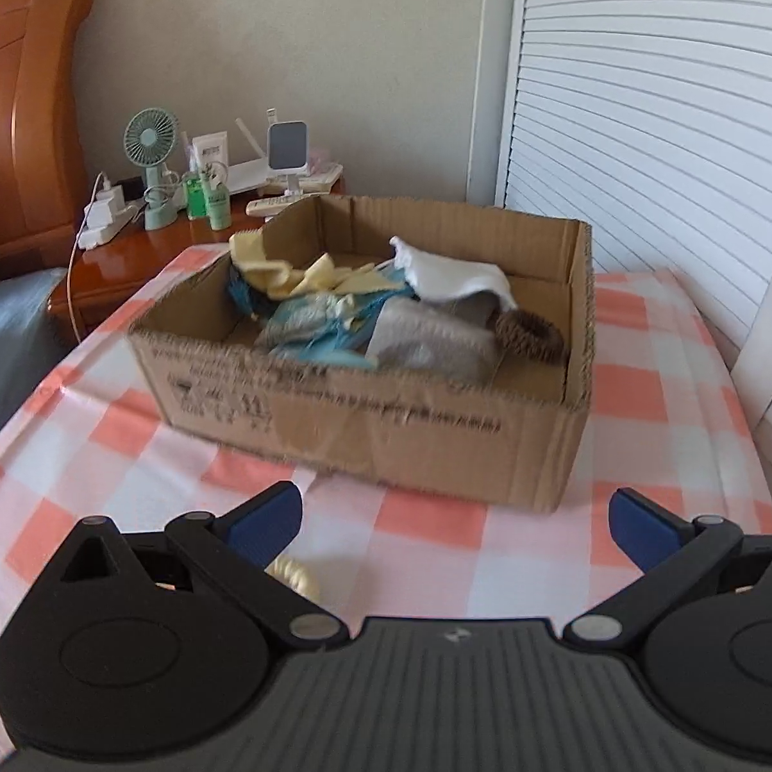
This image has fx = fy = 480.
the brown scrunchie at (524, 333), width
(in inches) Answer in a sentence. Answer: The physical width of the brown scrunchie at (524, 333) comes out to 1.9 inches.
Tell me the distance between the camera and the brown scrunchie at (524, 333). (in inches) Answer in a sentence. Answer: The depth at the brown scrunchie at (524, 333) is 11.7 inches.
How far is the brown scrunchie at (524, 333) to the brown cardboard box at (506, 440)? (in inches) Answer in a sentence. Answer: The distance of the brown scrunchie at (524, 333) from the brown cardboard box at (506, 440) is about 4.1 inches.
Which has the larger depth value, the brown cardboard box at (506, 440) or the small desk fan at (151, 133)? Answer in a sentence. Answer: Of the brown cardboard box at (506, 440) and the small desk fan at (151, 133), the more distant from the viewpoint is the small desk fan.
